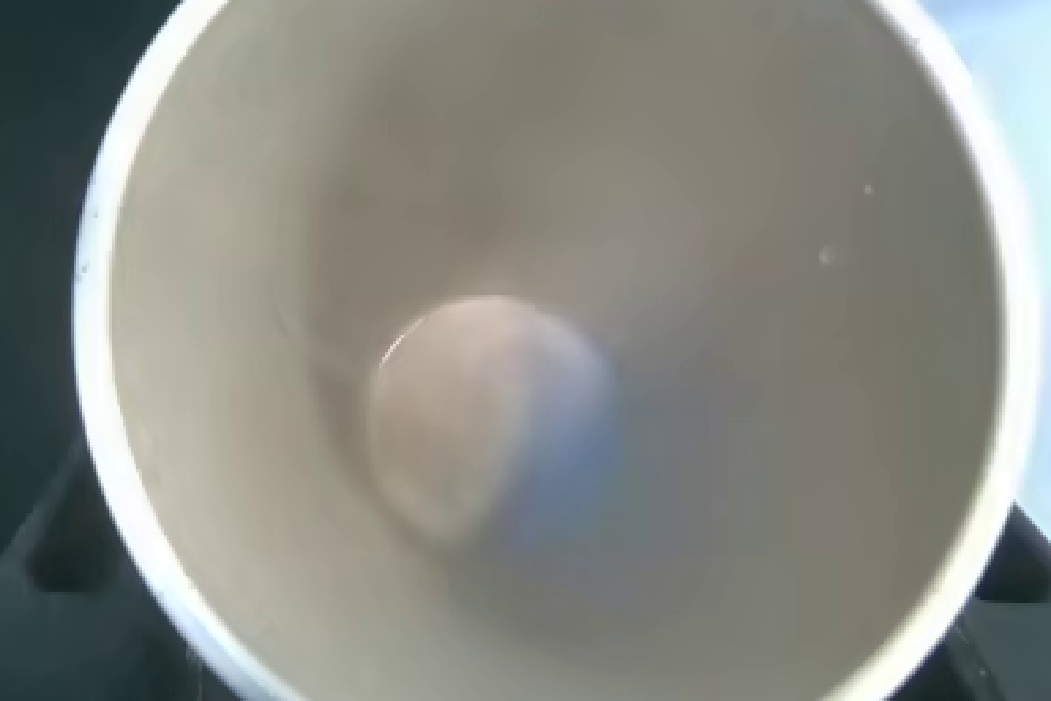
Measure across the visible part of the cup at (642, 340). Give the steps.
Real size ~ 7.4 cm
Opposite edges: (75, 340), (1035, 340)
Apparent size = 1035 - 75 = 960 px
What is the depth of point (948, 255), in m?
0.07
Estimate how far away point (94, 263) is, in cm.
6.8
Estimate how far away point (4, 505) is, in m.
0.29
